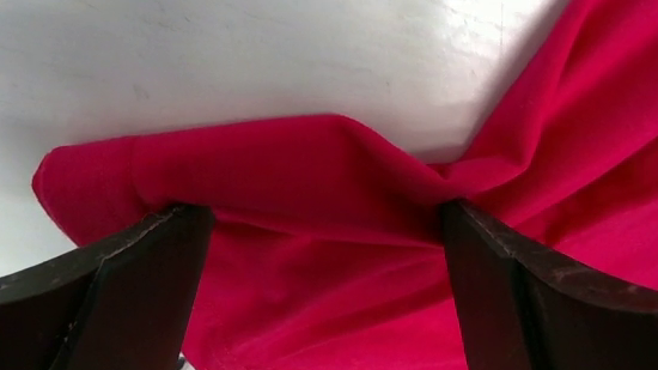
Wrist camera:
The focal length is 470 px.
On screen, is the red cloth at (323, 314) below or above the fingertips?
Below.
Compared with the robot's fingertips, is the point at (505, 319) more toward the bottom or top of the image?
Bottom.
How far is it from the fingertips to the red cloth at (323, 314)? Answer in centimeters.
4.4 cm.
